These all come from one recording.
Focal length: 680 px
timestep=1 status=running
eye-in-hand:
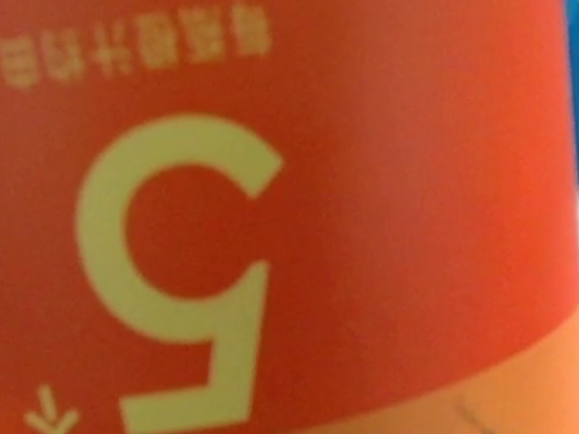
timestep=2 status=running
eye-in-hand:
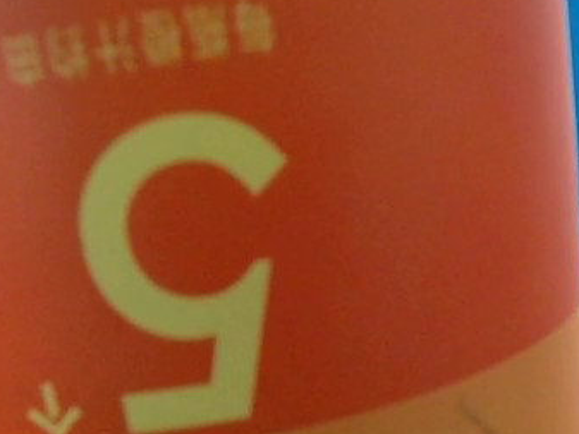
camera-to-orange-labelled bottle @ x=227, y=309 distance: 4.4 centimeters
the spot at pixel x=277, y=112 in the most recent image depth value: 4.4 centimeters
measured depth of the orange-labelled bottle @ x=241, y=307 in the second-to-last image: 4.5 centimeters
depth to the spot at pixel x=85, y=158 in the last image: 4.3 centimeters
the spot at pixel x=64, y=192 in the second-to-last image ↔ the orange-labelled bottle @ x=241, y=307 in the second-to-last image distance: 1.4 centimeters
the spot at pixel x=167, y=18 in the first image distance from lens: 4.4 centimeters
